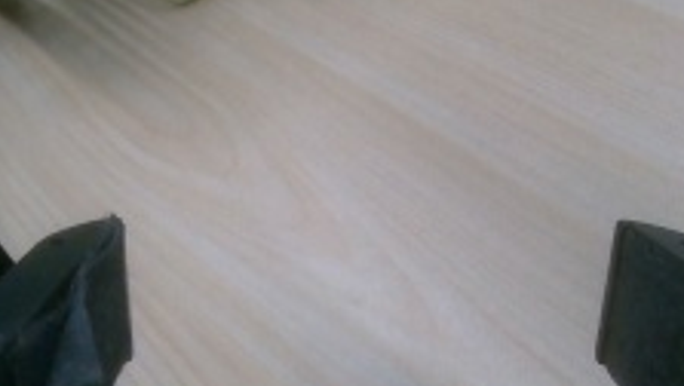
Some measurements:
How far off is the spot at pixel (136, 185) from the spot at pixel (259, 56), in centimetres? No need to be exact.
~6 centimetres
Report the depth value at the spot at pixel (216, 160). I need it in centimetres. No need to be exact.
~20 centimetres
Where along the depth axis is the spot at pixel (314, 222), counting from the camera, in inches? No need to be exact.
~7 inches
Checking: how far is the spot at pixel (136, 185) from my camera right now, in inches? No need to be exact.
~8 inches
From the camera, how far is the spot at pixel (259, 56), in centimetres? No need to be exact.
~22 centimetres
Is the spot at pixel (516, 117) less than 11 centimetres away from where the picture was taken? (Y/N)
N
